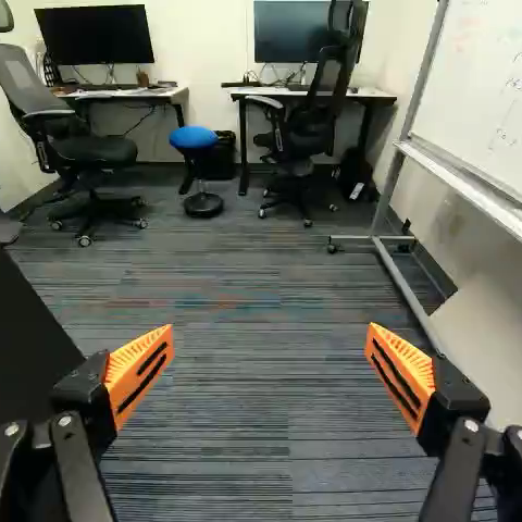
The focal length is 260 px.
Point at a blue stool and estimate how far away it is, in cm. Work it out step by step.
Location: (194, 140)
Edges: (192, 127), (200, 216)
Apparent size = sqrt((200 - 192)^2 + (216 - 127)^2) = 89 px
Physical size: about 60.3 cm
Distance from the camera = focal length * physical size / apparent size = 260 * 60.3 / 89 = 176.2 cm
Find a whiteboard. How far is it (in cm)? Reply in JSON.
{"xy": [510, 103], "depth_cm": 71.8}
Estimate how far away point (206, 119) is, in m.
2.434
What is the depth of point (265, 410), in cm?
94.4
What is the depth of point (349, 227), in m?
1.948
